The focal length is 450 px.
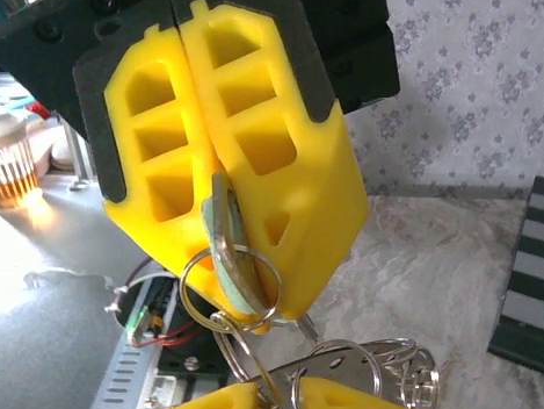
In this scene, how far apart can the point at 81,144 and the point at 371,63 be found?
2.252ft

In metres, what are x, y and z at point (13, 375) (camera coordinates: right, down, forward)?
(-0.250, 0.165, 0.426)

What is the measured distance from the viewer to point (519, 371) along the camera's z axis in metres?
0.430

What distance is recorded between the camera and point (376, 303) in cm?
51.1

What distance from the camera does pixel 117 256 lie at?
1.909ft

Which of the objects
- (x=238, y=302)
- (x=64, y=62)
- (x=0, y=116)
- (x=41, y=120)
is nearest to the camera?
(x=238, y=302)

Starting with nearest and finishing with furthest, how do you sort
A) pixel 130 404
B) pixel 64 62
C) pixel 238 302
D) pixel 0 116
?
pixel 238 302
pixel 64 62
pixel 130 404
pixel 0 116

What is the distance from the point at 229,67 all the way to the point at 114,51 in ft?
0.092

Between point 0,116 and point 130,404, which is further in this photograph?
point 0,116

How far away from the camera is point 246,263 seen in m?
0.077

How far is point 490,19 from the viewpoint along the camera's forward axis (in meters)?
0.632

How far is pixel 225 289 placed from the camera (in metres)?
0.075

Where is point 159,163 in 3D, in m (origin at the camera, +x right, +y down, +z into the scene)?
(-0.022, -0.008, 0.091)

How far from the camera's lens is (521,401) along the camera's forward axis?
1.316 ft

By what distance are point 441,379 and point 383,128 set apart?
1.359ft

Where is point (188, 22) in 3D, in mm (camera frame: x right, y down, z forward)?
(-17, -38, 97)

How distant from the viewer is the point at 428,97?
2.271 feet

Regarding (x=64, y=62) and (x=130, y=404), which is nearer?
(x=64, y=62)

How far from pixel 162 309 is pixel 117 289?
0.196ft

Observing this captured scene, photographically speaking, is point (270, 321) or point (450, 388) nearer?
point (270, 321)

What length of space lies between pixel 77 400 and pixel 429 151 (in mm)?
609

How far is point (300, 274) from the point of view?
85mm

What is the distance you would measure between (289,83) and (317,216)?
26 mm
